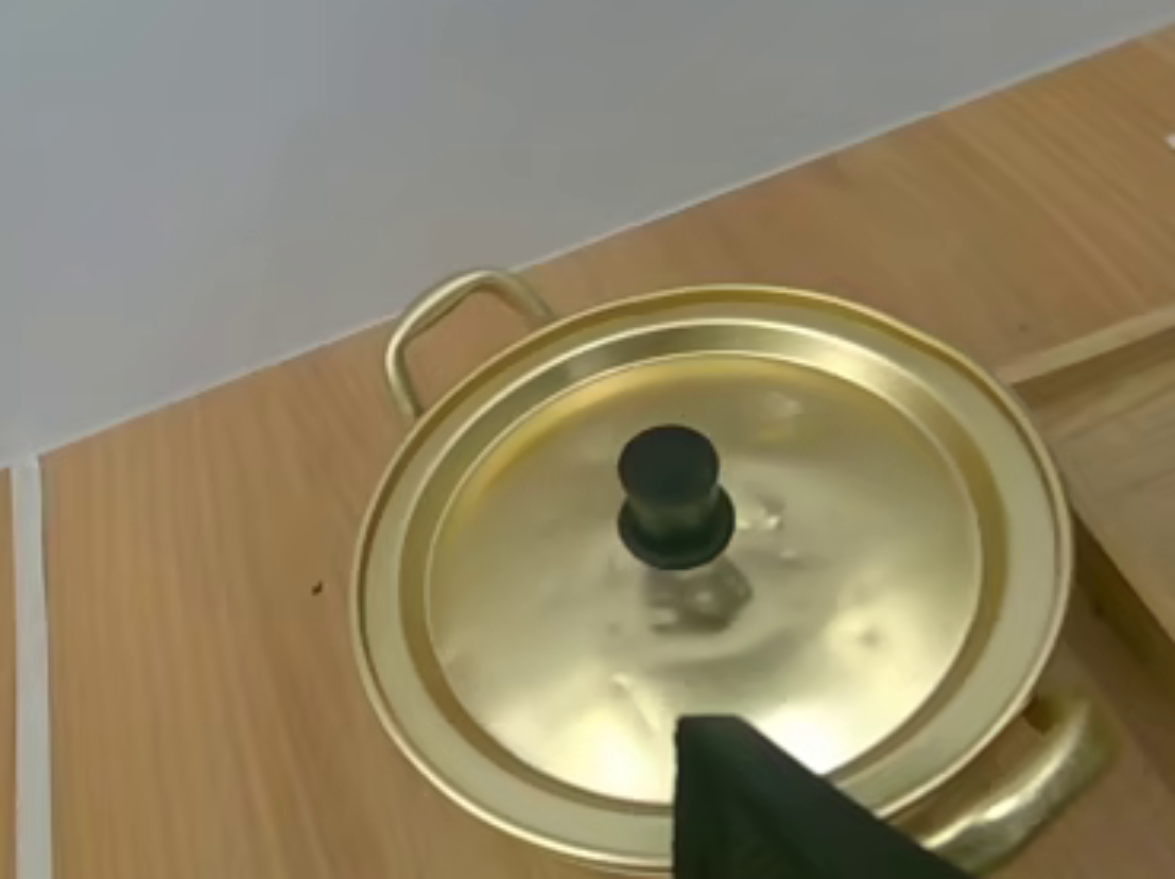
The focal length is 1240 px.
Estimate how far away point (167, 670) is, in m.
0.410
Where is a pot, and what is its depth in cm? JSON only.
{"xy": [765, 507], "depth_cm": 29.7}
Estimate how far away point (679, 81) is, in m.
0.443
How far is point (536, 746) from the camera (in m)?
0.280
